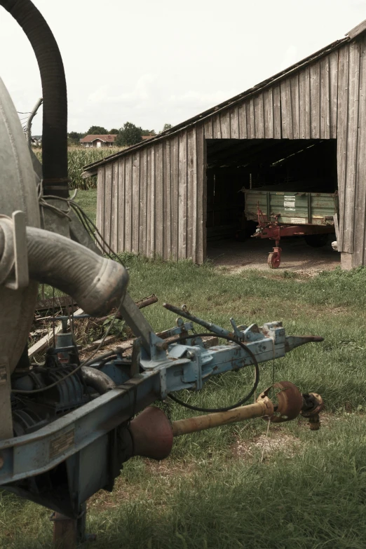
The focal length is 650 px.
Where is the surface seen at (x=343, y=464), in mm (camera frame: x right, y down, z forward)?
(1065, 1263, 4301)

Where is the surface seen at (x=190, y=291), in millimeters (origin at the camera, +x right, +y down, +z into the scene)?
(124, 284, 10938)

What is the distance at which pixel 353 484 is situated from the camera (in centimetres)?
408

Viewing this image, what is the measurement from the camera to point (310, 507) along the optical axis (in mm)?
3840

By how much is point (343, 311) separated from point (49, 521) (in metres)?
6.44

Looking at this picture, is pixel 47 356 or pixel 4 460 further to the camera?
pixel 47 356

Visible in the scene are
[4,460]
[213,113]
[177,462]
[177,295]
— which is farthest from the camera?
[213,113]

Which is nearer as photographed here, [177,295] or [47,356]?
[47,356]

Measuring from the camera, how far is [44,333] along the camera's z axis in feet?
23.6

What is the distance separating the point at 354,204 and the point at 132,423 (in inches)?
364

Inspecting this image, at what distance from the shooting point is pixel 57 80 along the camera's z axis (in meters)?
3.02

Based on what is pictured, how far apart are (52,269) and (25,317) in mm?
493

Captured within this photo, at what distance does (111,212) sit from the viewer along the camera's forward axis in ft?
48.8

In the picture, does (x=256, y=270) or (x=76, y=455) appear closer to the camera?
(x=76, y=455)

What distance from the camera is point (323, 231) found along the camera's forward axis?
48.6ft

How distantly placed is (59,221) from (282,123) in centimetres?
996

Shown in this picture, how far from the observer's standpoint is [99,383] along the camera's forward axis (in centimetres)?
336

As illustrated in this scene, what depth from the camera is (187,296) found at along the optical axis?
1061 cm

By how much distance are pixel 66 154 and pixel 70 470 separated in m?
1.51

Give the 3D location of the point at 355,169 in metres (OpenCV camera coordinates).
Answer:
(3.10, -1.89, 11.66)

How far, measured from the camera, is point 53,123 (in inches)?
121

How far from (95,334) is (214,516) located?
4.03 metres

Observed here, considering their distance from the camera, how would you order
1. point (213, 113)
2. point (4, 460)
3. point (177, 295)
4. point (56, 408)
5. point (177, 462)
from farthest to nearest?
point (213, 113), point (177, 295), point (177, 462), point (56, 408), point (4, 460)
